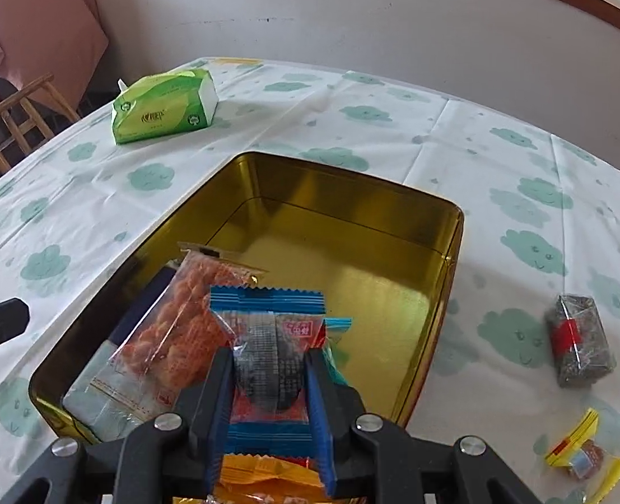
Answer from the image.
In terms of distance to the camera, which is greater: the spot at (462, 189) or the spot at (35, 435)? Of the spot at (462, 189) and the spot at (35, 435), the more distant from the viewpoint is the spot at (462, 189).
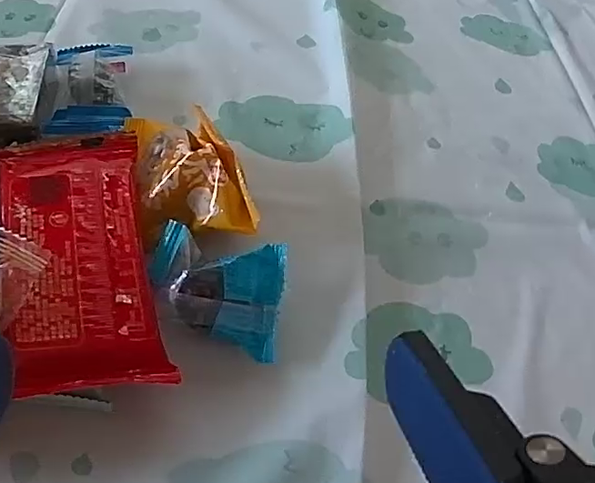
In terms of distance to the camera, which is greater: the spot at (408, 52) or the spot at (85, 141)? Of the spot at (408, 52) and the spot at (85, 141), the more distant from the viewpoint is the spot at (408, 52).
